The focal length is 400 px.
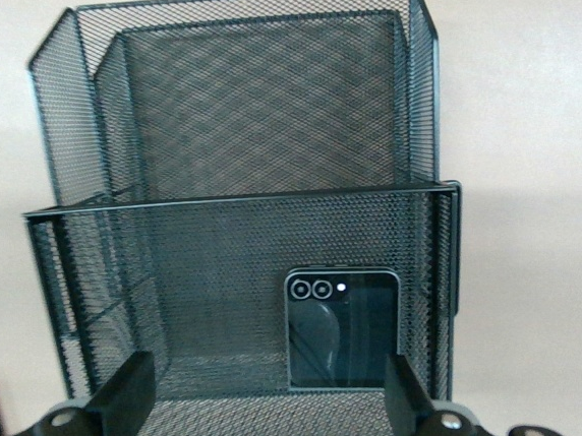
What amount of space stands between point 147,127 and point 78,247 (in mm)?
144

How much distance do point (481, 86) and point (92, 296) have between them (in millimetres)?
363

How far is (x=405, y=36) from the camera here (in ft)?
1.01

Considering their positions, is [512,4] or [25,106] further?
[25,106]

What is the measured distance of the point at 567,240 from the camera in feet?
1.22

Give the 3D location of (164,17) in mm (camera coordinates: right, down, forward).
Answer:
(-103, -163, 322)

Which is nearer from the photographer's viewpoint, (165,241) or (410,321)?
(410,321)

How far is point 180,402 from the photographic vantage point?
35.1 cm

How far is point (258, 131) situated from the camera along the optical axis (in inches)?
14.24

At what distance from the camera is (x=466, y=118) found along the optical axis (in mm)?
353

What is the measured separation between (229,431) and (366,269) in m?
0.18

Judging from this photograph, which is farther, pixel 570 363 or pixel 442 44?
pixel 570 363

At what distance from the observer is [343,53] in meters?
0.34

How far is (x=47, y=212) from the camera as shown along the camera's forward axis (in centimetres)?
23.0

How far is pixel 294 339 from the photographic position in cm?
25.4

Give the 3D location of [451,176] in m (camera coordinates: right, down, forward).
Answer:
(0.150, -0.039, 0.364)

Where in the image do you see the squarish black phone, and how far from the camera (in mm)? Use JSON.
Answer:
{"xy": [340, 329], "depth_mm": 249}

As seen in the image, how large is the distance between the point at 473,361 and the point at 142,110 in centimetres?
41.0
